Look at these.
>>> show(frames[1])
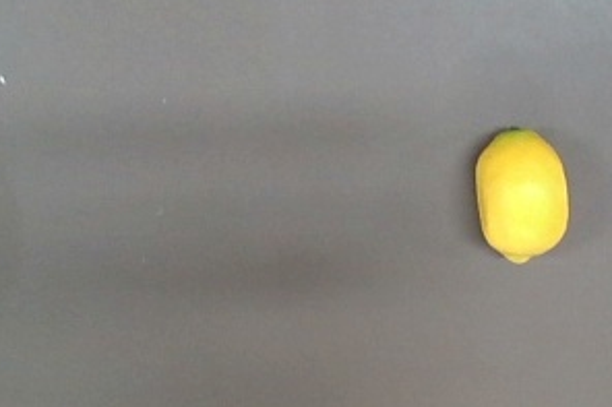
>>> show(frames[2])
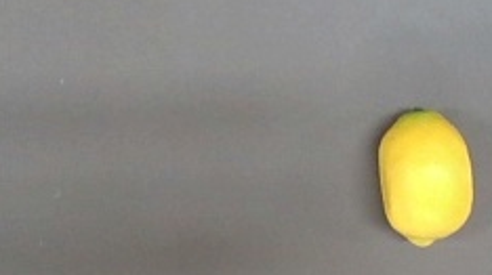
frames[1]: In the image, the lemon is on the right.
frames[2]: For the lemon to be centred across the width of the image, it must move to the left.
